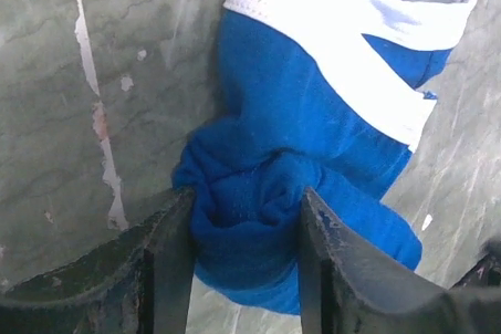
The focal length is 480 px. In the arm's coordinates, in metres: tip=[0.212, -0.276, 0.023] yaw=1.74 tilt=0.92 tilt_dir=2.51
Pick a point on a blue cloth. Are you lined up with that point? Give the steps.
Blue cloth: pixel (290, 142)
Where the gripper would land if lowered straight down: (244, 192)
Gap right in the picture: about 0.009 m
Gap up in the picture: about 0.017 m
Picture right, in the arm's axes = (cos(yaw), sin(yaw)) = (cos(1.74), sin(1.74)) = (-0.168, 0.986)
Picture up, in the arm's axes = (-sin(yaw), cos(yaw)) = (-0.986, -0.168)
Move = gap right * picture right + gap up * picture up = 0.009 * (-0.168, 0.986) + 0.017 * (-0.986, -0.168) = (-0.018, 0.006) m
New position = tip + move = (0.212, -0.276) + (-0.018, 0.006) = (0.194, -0.270) m
Distance to move = sqrt((-0.018)^2 + 0.006^2) = 0.019 m
Lined up (within 0.02 m)? 0.019 < 0.02, so yes
